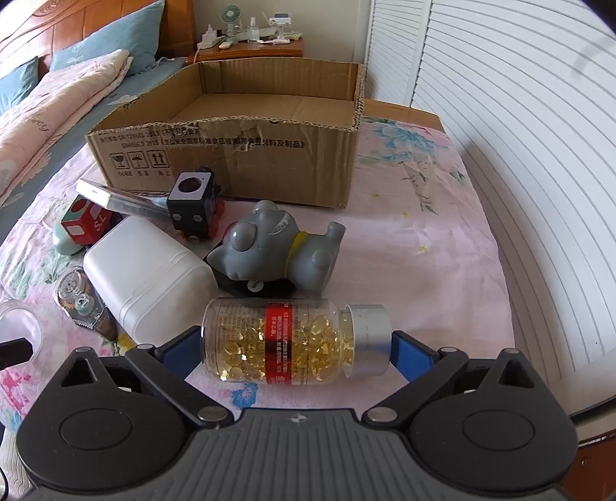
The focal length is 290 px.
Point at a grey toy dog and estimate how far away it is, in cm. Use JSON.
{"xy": [264, 247], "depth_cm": 15.6}
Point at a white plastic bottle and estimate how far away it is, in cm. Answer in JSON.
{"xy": [153, 284], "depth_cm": 14.5}
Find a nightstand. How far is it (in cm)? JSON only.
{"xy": [242, 49], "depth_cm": 89.2}
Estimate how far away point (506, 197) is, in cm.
34.7
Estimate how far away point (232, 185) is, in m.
0.230
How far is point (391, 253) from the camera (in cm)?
21.0
